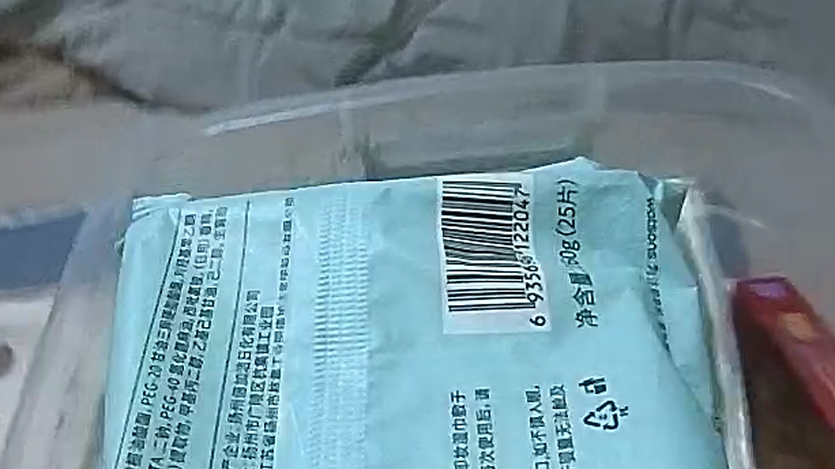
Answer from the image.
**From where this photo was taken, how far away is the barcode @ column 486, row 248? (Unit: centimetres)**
11.9 centimetres

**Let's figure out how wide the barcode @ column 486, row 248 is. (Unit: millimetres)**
13 millimetres

